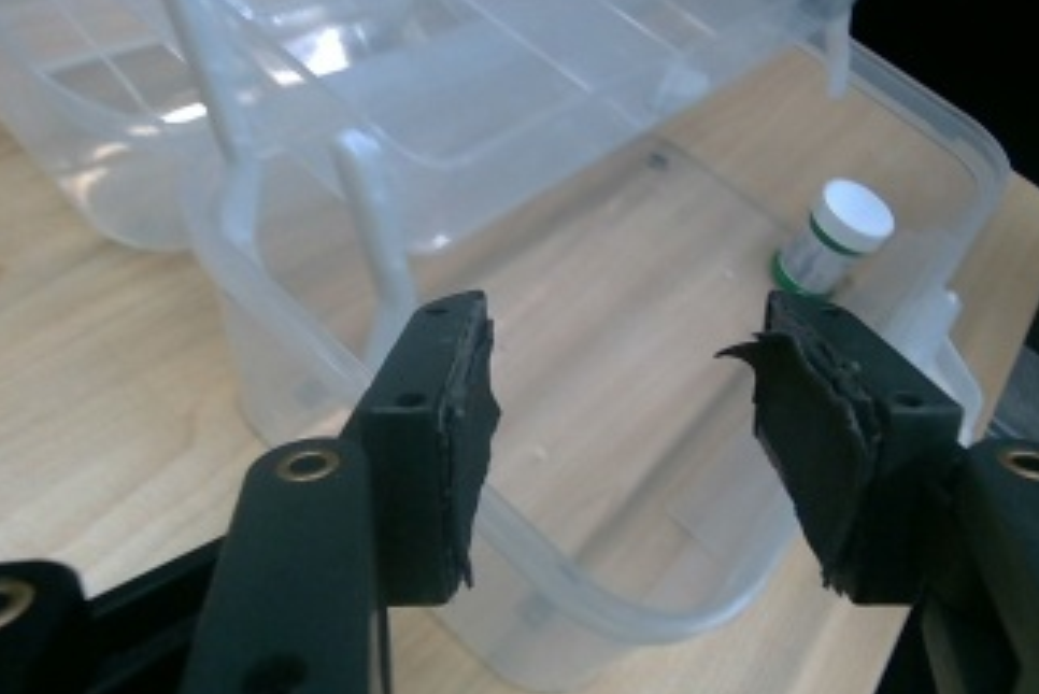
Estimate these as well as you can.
A grasp on the white round cap requires a jaw opening of about 39 mm.
The white round cap lies at roughly 350 mm from the camera.
